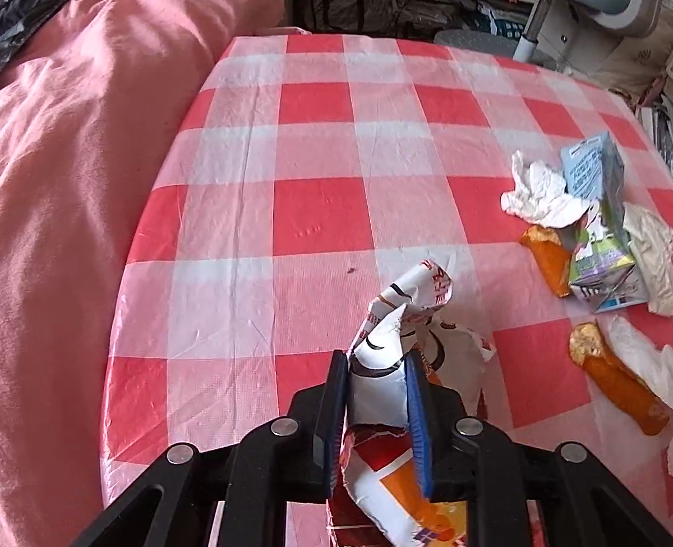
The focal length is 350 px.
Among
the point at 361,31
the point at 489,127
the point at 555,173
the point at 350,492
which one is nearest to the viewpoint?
the point at 350,492

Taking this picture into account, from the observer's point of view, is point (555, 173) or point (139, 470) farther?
point (555, 173)

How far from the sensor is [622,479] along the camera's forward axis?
0.396 ft

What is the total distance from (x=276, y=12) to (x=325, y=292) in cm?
46.3

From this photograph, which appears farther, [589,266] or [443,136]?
[443,136]

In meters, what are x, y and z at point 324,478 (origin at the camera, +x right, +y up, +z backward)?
(-0.004, -0.046, -0.068)

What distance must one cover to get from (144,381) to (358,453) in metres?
0.111

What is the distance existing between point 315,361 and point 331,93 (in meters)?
0.206

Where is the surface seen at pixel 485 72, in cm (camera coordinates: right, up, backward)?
(14.5, 20.5, -28.2)

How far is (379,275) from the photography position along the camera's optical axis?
0.181 m

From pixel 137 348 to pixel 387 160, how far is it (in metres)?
0.188

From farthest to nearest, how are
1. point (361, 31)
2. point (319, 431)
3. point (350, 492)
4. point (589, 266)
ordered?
point (361, 31)
point (589, 266)
point (350, 492)
point (319, 431)

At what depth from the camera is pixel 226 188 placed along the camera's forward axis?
0.204m

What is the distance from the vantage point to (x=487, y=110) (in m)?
0.253

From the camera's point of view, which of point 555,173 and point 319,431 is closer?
point 319,431

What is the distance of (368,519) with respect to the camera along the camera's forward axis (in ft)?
0.369

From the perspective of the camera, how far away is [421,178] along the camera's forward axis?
0.213m

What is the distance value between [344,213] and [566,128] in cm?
23.9

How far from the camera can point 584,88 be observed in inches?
11.45

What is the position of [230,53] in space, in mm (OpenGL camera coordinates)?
(-109, 213, -277)

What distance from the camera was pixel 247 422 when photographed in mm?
144

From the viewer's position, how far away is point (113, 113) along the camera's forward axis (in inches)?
7.64

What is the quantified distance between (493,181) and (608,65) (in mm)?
845
